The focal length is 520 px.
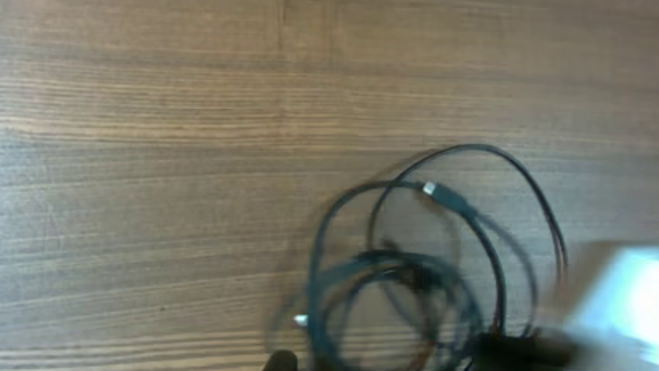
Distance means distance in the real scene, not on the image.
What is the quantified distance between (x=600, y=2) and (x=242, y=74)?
301mm

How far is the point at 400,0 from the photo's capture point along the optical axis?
0.373 m

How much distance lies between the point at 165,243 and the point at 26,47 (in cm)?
14.2

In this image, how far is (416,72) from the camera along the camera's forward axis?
1.232ft

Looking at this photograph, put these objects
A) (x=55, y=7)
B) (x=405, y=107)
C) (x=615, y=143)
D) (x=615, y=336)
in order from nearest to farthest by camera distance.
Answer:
1. (x=615, y=336)
2. (x=55, y=7)
3. (x=405, y=107)
4. (x=615, y=143)

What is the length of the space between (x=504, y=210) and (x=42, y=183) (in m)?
0.316

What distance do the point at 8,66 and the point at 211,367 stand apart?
0.716 feet

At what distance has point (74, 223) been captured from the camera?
30.2 cm

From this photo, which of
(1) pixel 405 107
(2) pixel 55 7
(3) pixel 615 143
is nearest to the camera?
(2) pixel 55 7

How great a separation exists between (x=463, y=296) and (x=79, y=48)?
30.6 centimetres

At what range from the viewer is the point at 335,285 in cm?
35.1

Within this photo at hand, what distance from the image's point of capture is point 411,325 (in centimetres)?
36.7

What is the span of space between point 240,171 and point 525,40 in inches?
9.53

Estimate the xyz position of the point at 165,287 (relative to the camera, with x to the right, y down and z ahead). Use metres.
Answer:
(-0.102, 0.063, 0.317)

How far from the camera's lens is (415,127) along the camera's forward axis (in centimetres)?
37.3

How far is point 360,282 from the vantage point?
35.7cm

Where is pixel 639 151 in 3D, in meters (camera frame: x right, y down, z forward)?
(0.255, -0.028, 0.436)

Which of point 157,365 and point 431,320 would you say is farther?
point 431,320

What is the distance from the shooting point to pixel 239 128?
13.17 inches

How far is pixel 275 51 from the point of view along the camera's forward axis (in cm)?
34.4

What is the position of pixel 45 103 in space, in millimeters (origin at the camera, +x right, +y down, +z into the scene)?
(-168, -49, 300)

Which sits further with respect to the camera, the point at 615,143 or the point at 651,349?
the point at 615,143

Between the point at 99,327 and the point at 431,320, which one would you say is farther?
the point at 431,320
